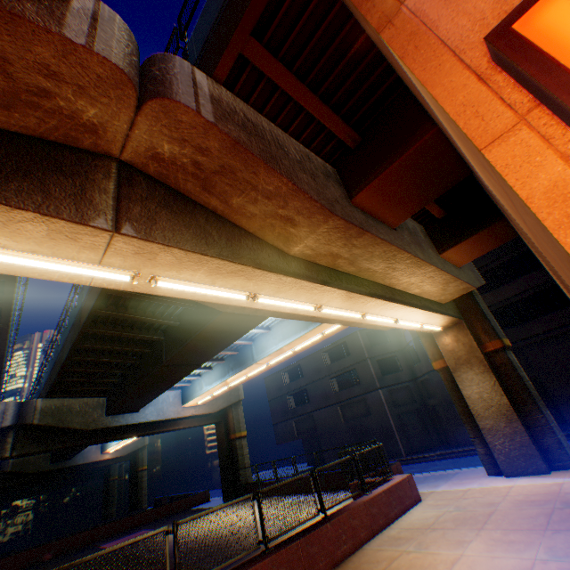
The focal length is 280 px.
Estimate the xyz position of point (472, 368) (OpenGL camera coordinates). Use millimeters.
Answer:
(8346, -3707, -12688)

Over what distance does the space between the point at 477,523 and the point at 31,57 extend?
13247 mm

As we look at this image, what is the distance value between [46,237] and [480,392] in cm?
1536

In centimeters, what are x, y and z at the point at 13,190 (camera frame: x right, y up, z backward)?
(-322, 113, -338)

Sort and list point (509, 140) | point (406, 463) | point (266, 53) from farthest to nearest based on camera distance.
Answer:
point (406, 463) → point (266, 53) → point (509, 140)

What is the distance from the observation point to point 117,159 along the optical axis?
4656 millimetres

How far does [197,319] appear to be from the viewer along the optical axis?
11.8 m

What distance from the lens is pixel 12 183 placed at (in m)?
3.41

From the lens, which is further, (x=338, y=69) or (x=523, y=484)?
(x=523, y=484)

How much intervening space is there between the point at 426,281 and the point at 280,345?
28.1 feet

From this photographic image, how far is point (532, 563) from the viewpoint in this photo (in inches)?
223

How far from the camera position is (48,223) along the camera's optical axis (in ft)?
11.8

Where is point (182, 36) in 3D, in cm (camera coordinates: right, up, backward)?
(-240, 578, -664)

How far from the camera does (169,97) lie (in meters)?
4.07

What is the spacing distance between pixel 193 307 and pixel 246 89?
852 centimetres

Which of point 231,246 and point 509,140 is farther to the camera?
point 231,246

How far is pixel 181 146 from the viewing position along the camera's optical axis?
4570 mm

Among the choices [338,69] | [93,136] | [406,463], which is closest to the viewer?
[93,136]

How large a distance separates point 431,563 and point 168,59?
11576mm

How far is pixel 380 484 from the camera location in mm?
12023

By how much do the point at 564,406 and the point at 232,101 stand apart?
1013 inches

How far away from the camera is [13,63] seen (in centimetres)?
315

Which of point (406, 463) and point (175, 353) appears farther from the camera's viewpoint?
point (406, 463)
